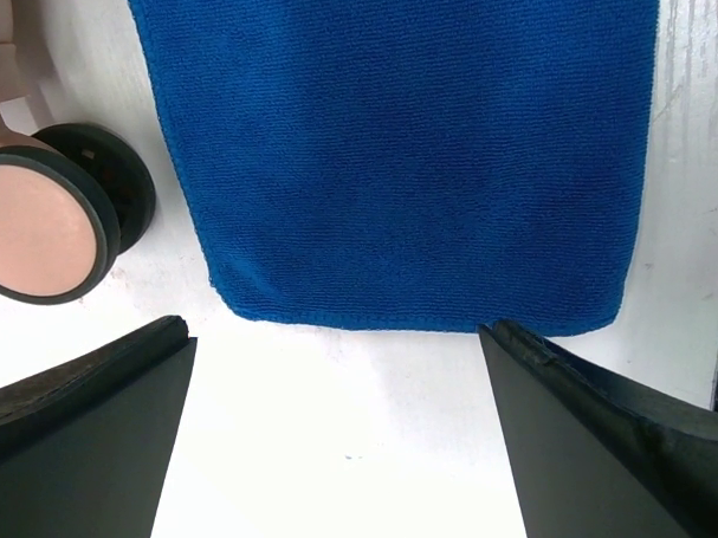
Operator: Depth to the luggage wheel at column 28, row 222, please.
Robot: About 16.3 cm
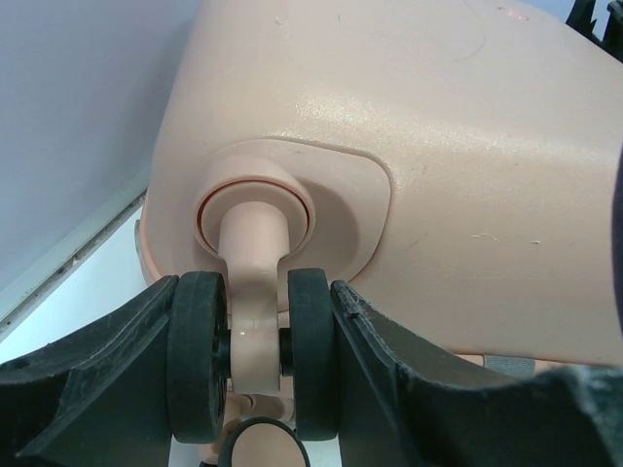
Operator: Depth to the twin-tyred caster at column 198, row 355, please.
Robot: About 10.5 cm
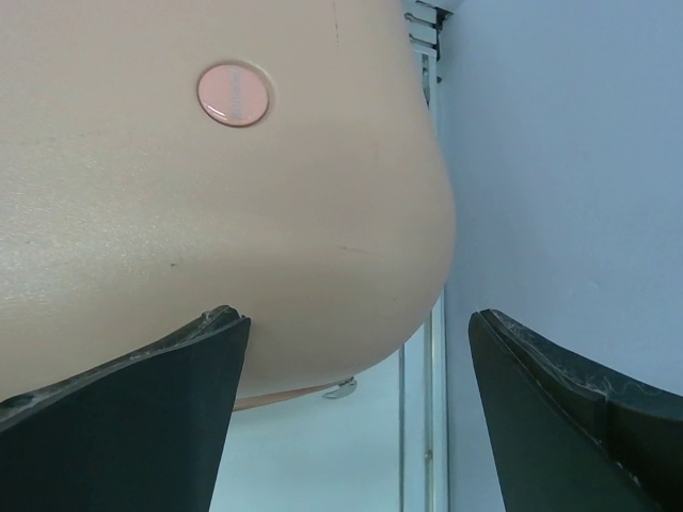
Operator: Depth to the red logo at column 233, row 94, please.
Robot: About 17.2 cm
